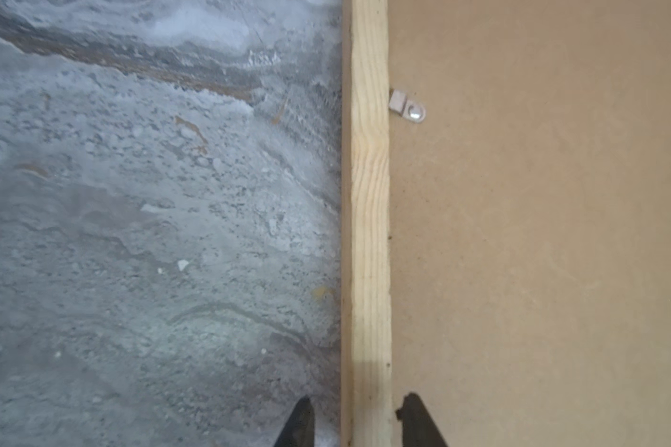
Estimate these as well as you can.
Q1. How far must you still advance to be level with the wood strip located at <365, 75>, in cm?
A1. 6.6

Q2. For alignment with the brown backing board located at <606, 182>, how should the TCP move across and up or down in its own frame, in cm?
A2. right by 11.4; up by 4.2

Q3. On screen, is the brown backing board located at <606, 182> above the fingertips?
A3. yes

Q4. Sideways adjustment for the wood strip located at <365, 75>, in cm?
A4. right by 0.4

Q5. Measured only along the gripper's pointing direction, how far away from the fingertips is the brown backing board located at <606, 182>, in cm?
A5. 7.6

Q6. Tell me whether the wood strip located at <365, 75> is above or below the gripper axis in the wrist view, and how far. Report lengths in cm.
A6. up by 8.3

